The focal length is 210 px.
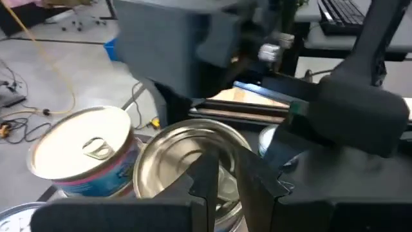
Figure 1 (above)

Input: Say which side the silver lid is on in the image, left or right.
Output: left
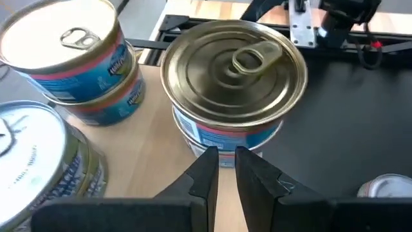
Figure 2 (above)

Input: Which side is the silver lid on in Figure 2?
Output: left
